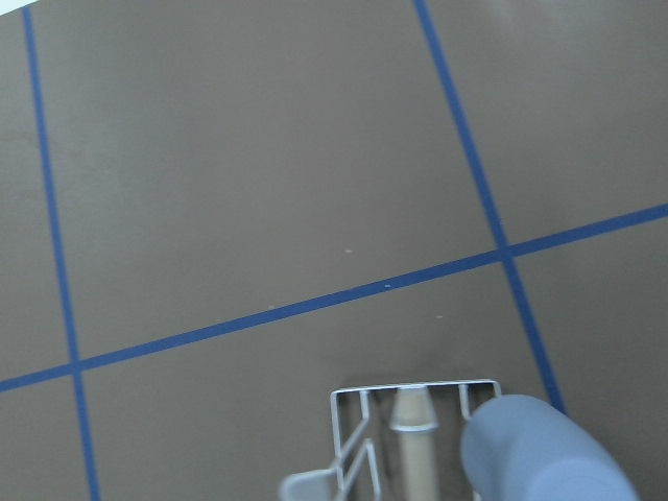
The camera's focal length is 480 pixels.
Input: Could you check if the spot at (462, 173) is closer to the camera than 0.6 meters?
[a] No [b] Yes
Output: b
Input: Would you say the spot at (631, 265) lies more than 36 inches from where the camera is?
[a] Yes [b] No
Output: b
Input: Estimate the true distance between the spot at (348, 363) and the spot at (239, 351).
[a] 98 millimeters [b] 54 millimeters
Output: a
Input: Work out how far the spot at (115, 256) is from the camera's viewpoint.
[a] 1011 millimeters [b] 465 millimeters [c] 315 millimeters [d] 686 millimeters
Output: b
